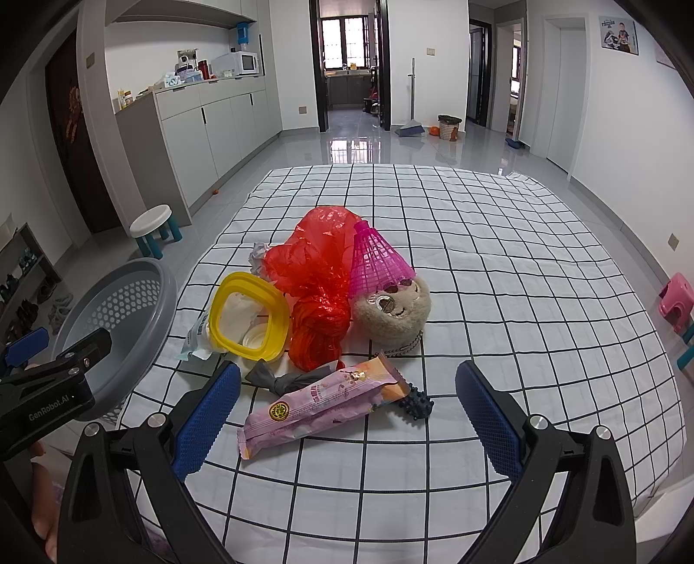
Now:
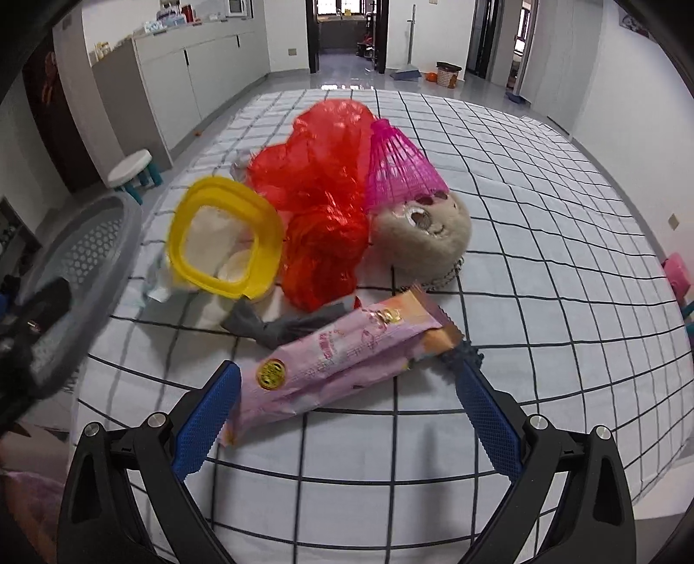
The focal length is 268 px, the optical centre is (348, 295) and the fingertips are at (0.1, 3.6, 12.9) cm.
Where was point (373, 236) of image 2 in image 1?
[353, 317]
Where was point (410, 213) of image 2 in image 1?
[379, 300]
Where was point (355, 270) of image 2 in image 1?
[341, 343]
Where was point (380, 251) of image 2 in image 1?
[359, 328]
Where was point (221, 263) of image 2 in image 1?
[245, 333]
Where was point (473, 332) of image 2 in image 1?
[429, 386]
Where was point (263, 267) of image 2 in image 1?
[275, 339]
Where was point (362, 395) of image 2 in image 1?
[342, 428]
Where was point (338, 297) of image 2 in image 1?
[327, 362]
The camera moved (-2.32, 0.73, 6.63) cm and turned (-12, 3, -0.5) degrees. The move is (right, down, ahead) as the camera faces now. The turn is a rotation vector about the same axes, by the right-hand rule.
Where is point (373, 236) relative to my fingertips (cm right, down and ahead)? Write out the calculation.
In image 1: (353, 317)
Lens distortion: small
With the camera's turn undone = (353, 317) rotated by (12, -3, 0.5) degrees = (339, 261)
Disparity in x = 339 - 373 = -34 px
Pixels from centre = 339 - 348 = -9 px
Depth = (focal length * move right - pixels from centre * move ahead) / disparity = (268 * (-2.32) - (-9) * 6.63) / (-34) = (-621.76 - (-59.67)) / (-34) = -562.09 / (-34) = 16.5 cm
Right of the camera = (x - centre x) * depth / focal length = (373 - 348) * 16.5 / 268 = 1.5 cm
Down from the camera = (y - centre y) * depth / focal length = (236 - 295) * 16.5 / 268 = -3.6 cm
From the fingertips = (right, down, depth) - fingertips = (1.5, -3.6, 16.5) - (0.1, 3.6, 12.9) = (1.4, -7.2, 3.6) cm
Would closing now pinch that exact spot? no
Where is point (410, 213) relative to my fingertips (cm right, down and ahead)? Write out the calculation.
In image 1: (379, 300)
Lens distortion: small
With the camera's turn undone = (379, 300) rotated by (12, -3, 0.5) degrees = (365, 244)
Disparity in x = 365 - 410 = -45 px
Pixels from centre = 365 - 348 = 17 px
Depth = (focal length * move right - pixels from centre * move ahead) / disparity = (268 * (-2.32) - 17 * 6.63) / (-45) = (-621.76 - 112.71) / (-45) = -734.47 / (-45) = 16.3 cm
Right of the camera: about 4.0 cm
Down from the camera: about -5.3 cm
From the fingertips = (right, down, depth) - fingertips = (4.0, -5.3, 16.3) - (0.1, 3.6, 12.9) = (3.9, -8.9, 3.4) cm
Would closing now pinch that exact spot? no
